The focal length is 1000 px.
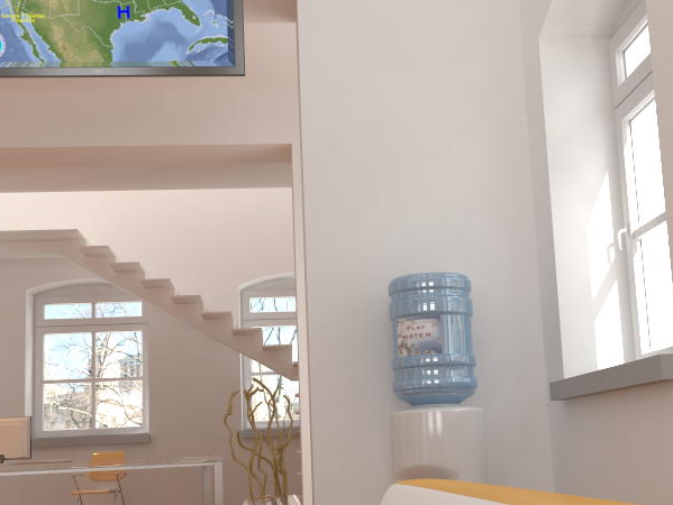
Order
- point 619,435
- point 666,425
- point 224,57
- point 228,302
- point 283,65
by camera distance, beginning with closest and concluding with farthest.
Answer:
1. point 666,425
2. point 619,435
3. point 224,57
4. point 283,65
5. point 228,302

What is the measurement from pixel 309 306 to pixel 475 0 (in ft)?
5.83

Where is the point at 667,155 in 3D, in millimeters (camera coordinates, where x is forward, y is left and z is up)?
(3172, -1066, 313)

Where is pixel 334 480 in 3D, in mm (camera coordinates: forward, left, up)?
(4544, 10, -1050)

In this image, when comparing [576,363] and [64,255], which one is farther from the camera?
[64,255]

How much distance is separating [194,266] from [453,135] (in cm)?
667

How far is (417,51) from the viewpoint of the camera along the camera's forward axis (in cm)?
498

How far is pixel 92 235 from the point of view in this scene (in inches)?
440

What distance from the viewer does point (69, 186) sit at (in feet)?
32.3

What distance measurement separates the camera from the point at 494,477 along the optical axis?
459 cm

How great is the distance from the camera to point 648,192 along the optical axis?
4.58m

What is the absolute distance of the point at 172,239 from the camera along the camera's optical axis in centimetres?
1122

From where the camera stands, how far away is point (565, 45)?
185 inches

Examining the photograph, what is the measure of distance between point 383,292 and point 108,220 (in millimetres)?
7073

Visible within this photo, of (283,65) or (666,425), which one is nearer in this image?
(666,425)

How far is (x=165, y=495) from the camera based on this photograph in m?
10.7

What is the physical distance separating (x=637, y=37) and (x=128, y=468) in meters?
6.04

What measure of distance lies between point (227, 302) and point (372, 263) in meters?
6.53

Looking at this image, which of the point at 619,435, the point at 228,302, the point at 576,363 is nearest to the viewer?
the point at 619,435

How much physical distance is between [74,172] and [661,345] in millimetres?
6375

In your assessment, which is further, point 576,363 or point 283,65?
point 283,65

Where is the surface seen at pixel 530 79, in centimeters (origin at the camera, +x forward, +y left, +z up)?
(486, -95, 85)

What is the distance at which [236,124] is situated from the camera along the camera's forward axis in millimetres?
7408
